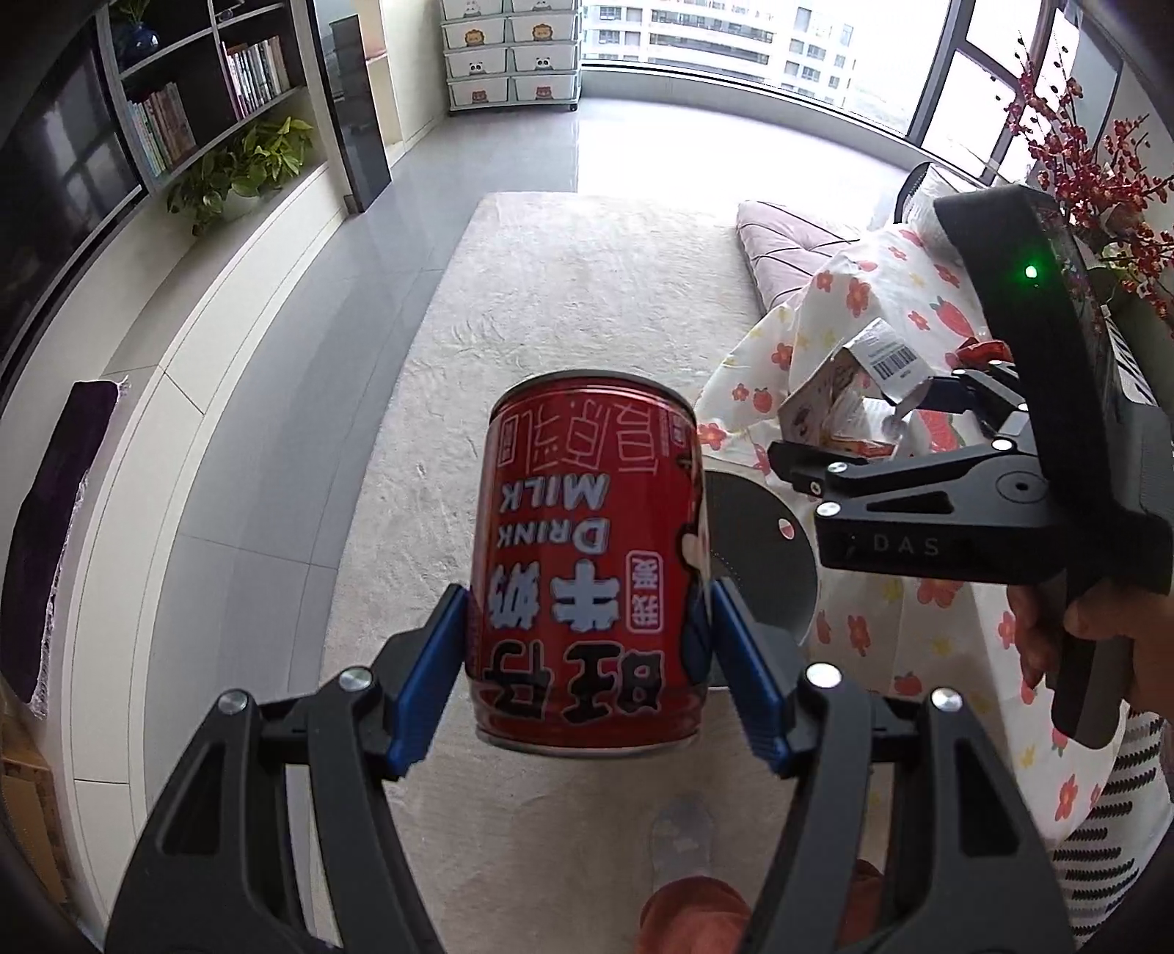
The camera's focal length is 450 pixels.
Width-wise, the red milk can @ (587, 566) comes in at 5.5 cm.
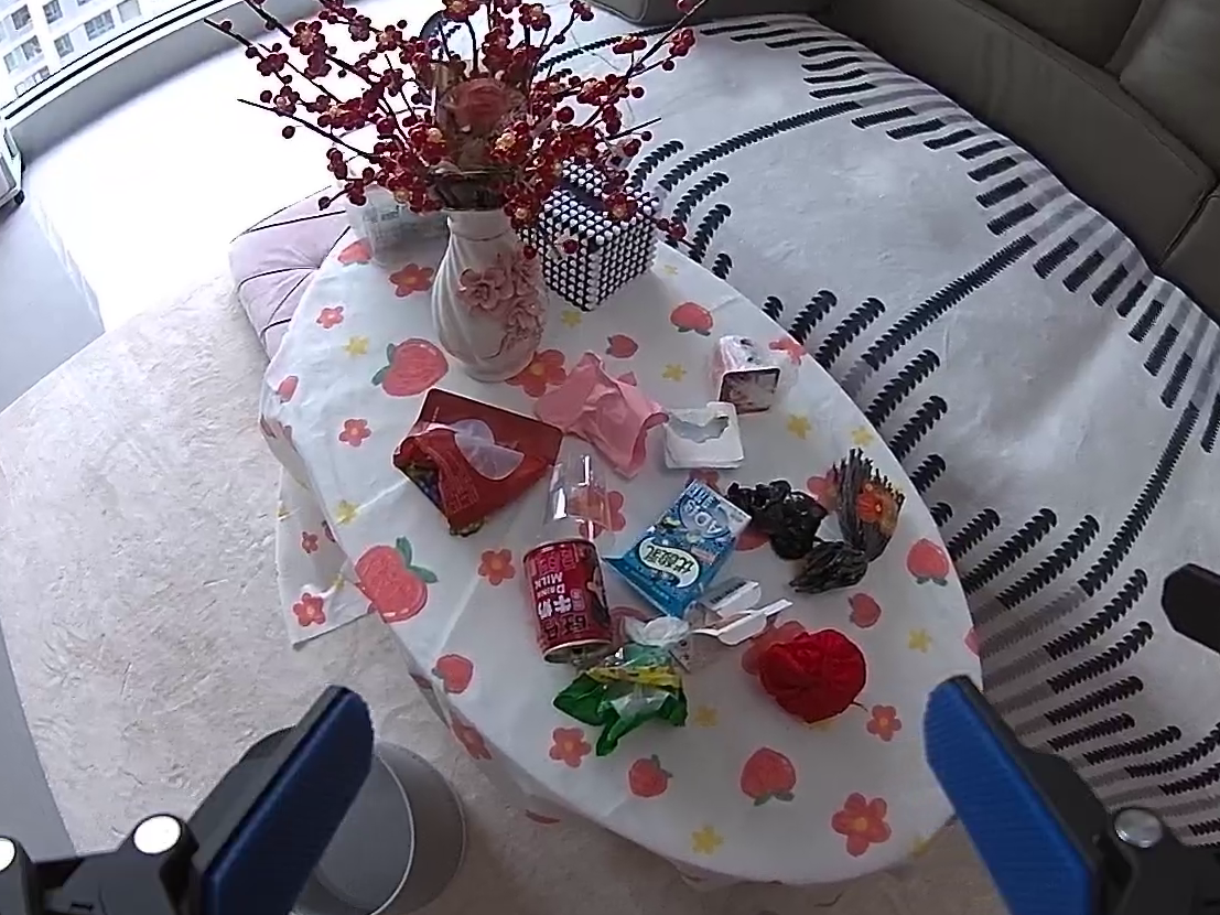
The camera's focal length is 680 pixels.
Width-wise, the blue carton @ (673, 546) comes in at 7.4 cm.
